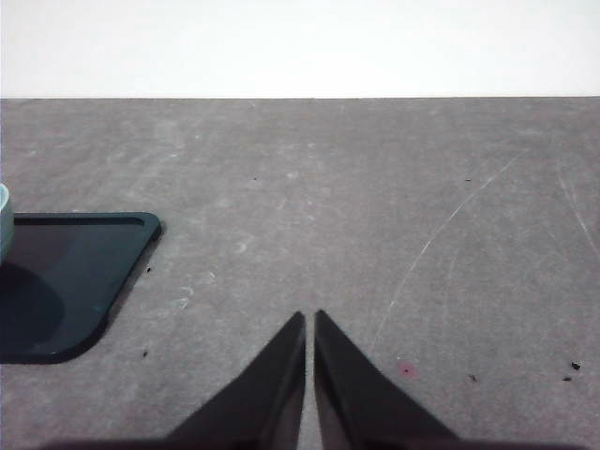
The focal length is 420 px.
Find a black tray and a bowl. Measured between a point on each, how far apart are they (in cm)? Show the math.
Black tray: pixel (69, 262), depth ≈ 33.5 cm
Bowl: pixel (7, 222), depth ≈ 30.2 cm
Offset across the image ≈ 4.2 cm
Depth offset = 33.5 − 30.2 = 3.3 cm
Total distance = √(offset across the image² + depth offset²) = √(4.2² + 3.3²) = 5.3 cm
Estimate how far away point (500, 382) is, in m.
0.241
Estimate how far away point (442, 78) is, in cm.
66.2
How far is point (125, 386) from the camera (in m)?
0.243
